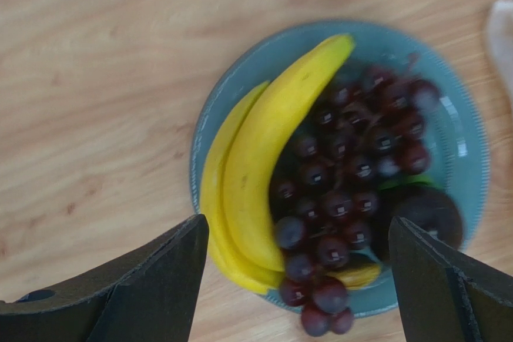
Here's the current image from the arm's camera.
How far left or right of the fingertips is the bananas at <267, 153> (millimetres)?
19 millimetres left.

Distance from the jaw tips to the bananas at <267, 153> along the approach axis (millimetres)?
Approximately 72 millimetres.

